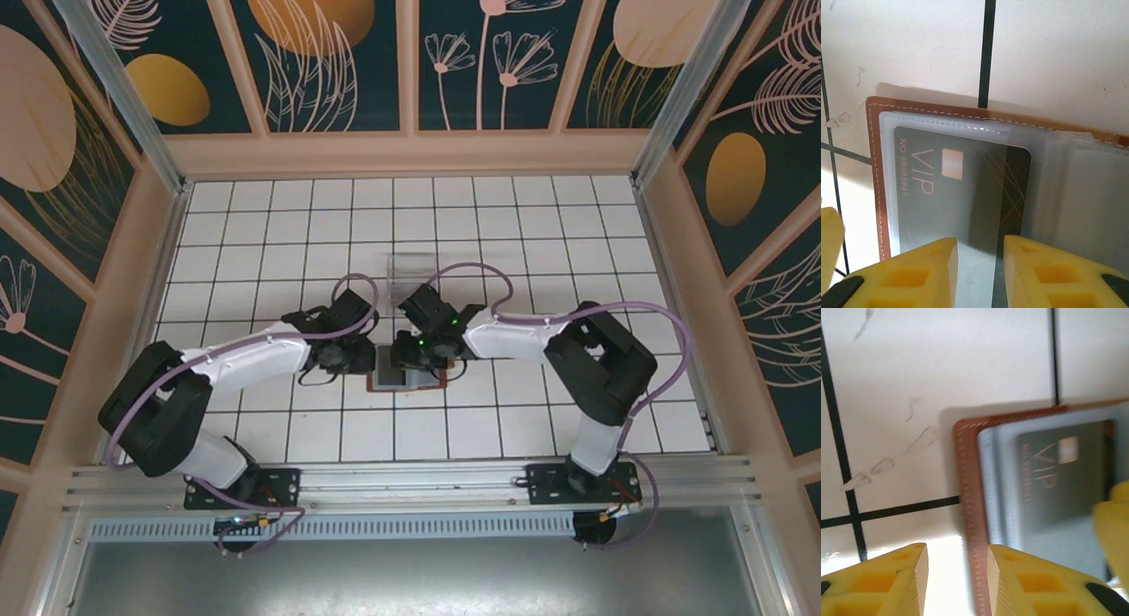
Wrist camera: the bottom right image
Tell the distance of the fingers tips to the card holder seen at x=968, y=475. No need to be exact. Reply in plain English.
The Euclidean distance from the gripper fingertips to the card holder seen at x=968, y=475 is 3 cm.
